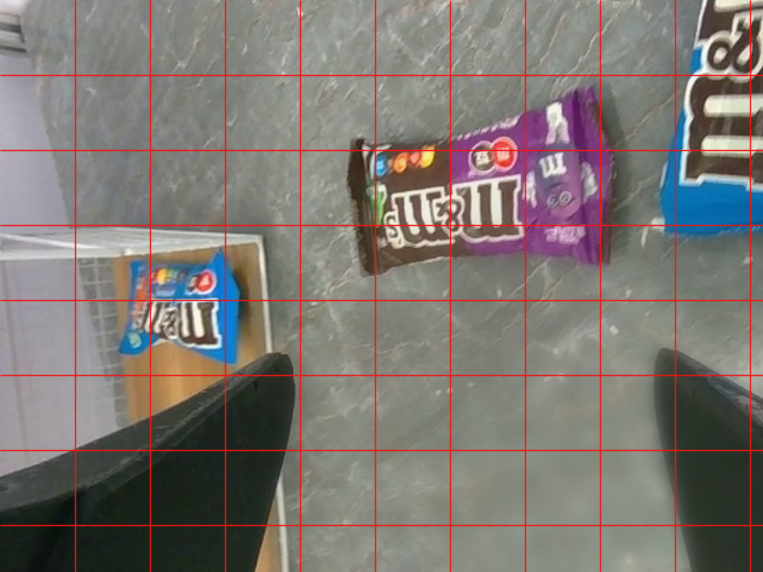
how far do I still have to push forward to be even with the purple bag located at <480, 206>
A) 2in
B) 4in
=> B
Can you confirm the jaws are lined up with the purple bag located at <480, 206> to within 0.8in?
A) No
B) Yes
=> A
